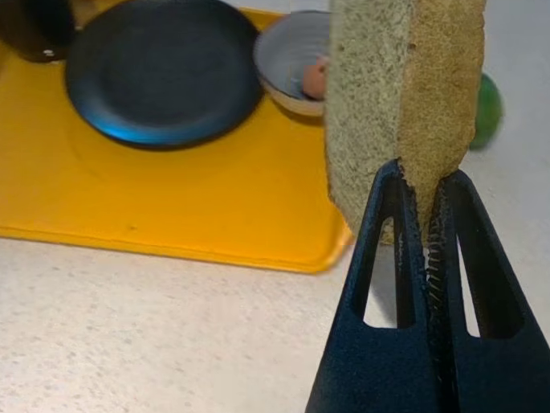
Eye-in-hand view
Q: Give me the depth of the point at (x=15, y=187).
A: Around 53.9 centimetres
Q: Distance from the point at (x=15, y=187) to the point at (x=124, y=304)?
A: Around 16.2 centimetres
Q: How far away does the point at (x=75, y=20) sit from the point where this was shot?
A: Around 59.1 centimetres
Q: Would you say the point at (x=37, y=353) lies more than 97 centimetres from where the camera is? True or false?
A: False
